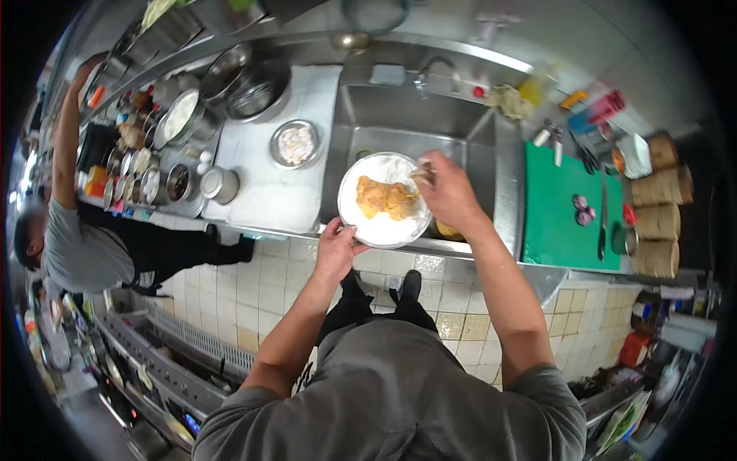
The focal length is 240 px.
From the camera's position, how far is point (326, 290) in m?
0.449

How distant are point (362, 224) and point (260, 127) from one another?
0.512 m

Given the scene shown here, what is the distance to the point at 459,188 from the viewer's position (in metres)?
0.348

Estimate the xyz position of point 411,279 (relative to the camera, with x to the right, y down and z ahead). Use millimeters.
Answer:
(266, 328, 1502)

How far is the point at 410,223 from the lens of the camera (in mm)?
515

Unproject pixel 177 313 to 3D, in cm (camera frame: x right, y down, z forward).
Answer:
(-215.8, 93.6, 186.1)

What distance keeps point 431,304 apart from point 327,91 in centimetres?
140.3

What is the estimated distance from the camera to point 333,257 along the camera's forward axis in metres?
0.454

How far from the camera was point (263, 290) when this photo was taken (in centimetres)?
164.3

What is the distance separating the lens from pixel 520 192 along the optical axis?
63.1cm

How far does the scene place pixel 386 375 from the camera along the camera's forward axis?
0.271 m

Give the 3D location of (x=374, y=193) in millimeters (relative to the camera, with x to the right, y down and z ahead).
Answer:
(8, -72, 476)

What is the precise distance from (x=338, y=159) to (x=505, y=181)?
2.249 feet

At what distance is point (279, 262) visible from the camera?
1.637m

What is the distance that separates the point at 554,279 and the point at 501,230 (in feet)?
2.349

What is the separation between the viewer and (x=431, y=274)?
154.7cm

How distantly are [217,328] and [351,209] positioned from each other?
2147 mm
